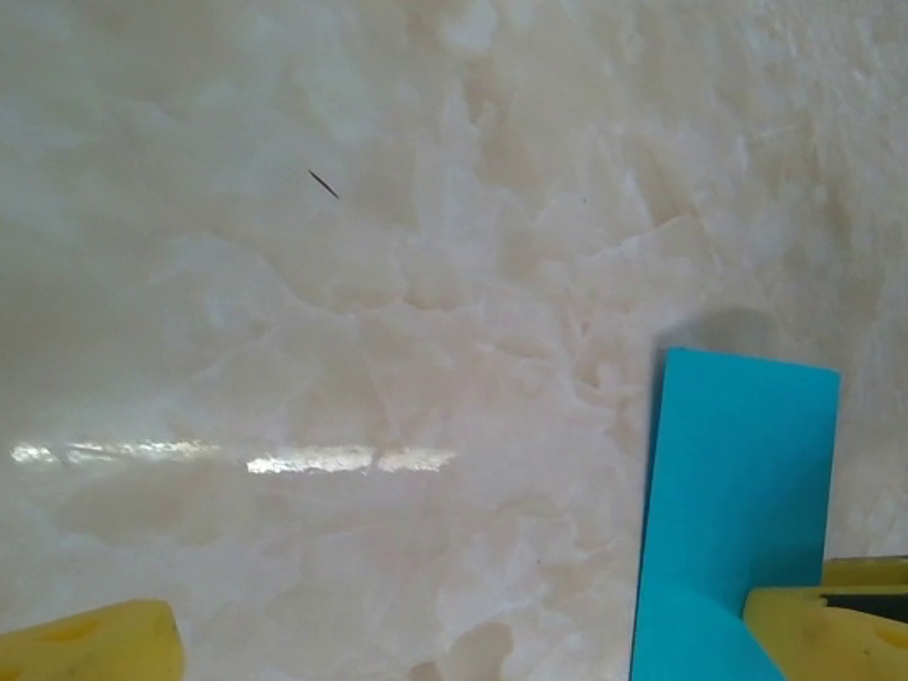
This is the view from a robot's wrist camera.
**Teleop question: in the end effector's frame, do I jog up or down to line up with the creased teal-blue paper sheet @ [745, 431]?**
down

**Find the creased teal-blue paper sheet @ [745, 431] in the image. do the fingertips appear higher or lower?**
lower

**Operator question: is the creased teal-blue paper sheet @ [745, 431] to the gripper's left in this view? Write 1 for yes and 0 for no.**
0

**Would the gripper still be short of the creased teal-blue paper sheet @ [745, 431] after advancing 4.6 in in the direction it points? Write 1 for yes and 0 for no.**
1

